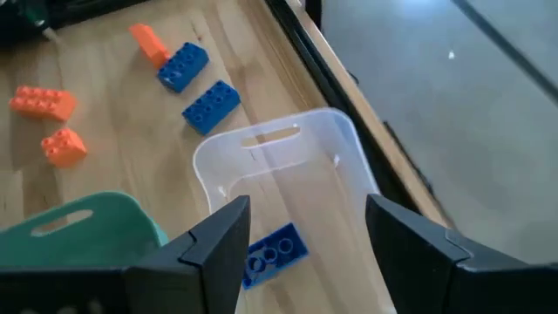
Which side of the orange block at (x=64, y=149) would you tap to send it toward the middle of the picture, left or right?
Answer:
Left.
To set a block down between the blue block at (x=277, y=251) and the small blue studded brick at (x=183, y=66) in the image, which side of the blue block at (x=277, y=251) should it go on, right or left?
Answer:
Left.
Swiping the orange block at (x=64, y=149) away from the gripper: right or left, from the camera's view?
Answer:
Left.
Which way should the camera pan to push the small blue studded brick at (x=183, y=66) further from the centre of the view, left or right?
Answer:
Right.
